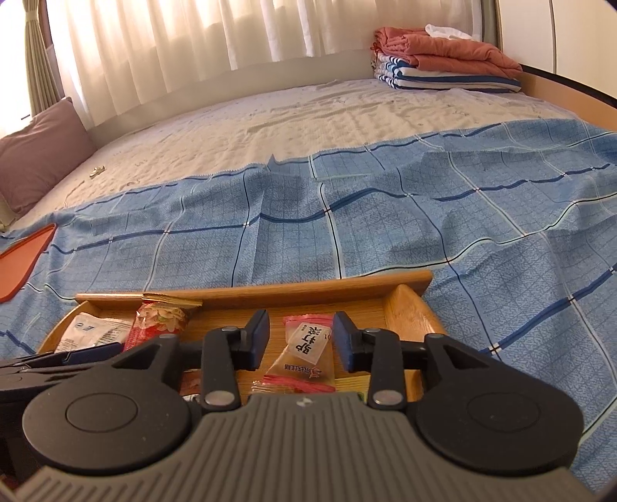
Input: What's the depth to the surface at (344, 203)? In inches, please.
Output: Roughly 12.6 in.
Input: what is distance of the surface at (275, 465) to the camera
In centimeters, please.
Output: Roughly 3.8 cm.
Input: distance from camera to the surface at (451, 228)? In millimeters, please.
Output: Roughly 271 mm.
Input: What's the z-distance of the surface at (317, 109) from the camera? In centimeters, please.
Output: Roughly 77.7 cm.
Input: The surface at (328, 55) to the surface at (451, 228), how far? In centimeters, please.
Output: Roughly 118.8 cm.
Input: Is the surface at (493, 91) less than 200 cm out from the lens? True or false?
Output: True.
